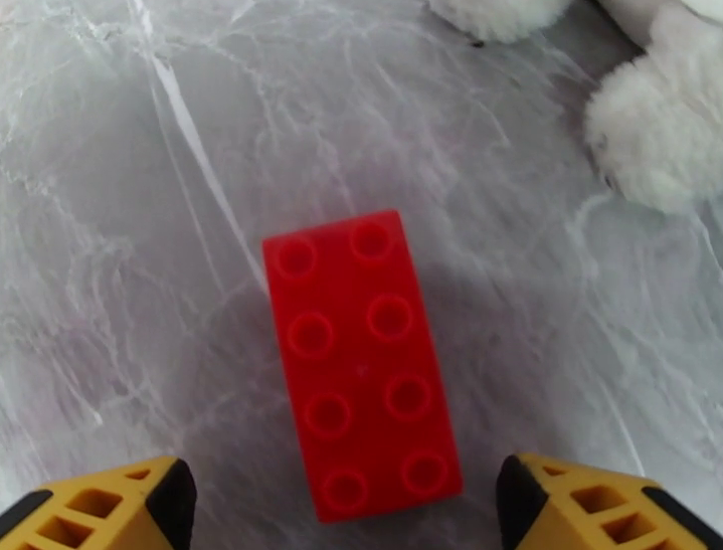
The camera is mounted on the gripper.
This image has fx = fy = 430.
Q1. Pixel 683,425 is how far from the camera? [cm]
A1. ~9.5cm

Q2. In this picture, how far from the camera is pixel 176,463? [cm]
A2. ~8.2cm

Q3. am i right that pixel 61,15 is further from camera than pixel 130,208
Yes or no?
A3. yes

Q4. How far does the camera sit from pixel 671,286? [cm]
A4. ~10.5cm

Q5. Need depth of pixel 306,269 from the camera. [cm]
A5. ~8.6cm

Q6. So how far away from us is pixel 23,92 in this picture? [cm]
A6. ~13.4cm

